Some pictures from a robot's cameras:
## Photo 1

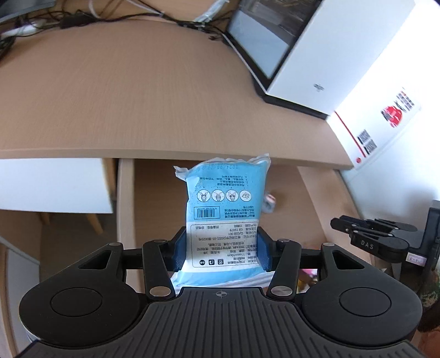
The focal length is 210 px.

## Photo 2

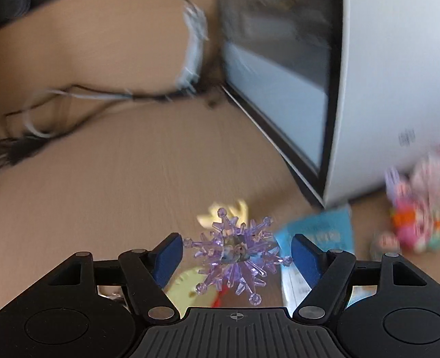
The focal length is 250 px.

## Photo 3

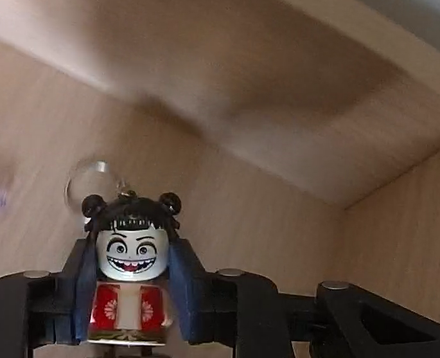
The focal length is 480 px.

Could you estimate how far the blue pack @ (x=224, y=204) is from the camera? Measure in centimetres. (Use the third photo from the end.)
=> About 12.8 centimeters
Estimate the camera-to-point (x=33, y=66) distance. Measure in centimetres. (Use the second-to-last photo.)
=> About 34.5 centimeters
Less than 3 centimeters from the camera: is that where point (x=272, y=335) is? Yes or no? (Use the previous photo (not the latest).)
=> No
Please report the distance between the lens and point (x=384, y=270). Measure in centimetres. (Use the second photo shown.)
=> About 7.2 centimeters
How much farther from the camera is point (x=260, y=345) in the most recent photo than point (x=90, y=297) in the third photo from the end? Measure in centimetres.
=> 2.9 centimeters
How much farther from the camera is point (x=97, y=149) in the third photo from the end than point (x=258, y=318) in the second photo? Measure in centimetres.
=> 13.4 centimeters
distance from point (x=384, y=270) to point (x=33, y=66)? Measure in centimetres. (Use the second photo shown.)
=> About 55.0 centimeters
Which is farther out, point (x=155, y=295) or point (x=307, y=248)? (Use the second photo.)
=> Point (x=307, y=248)
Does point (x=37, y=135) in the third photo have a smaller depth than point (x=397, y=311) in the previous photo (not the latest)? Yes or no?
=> No
